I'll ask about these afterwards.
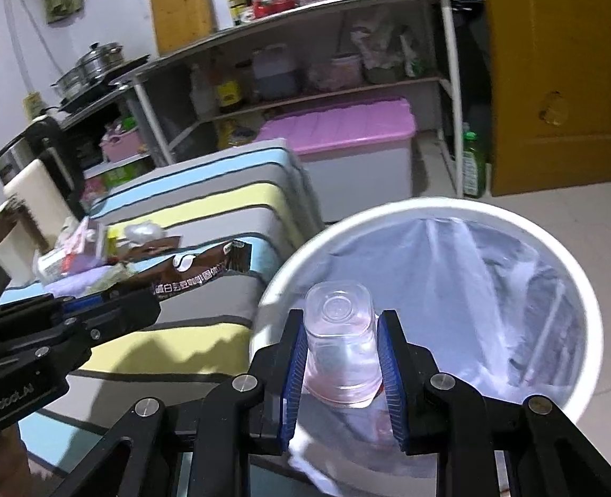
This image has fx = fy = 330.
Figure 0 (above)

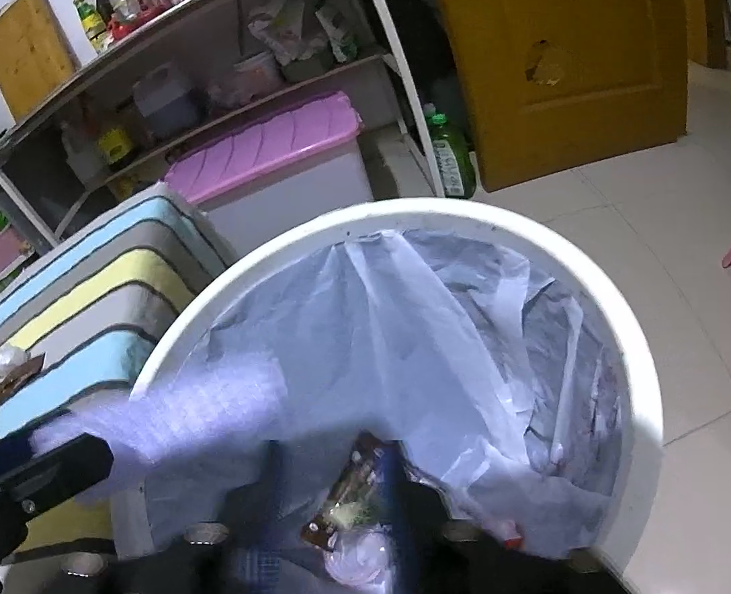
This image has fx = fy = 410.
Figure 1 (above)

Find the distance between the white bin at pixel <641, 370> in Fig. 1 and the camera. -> about 121 mm
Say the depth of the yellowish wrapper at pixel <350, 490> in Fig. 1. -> about 258 mm
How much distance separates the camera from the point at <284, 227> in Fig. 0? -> about 375 mm
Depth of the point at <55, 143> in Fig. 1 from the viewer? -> about 985 mm
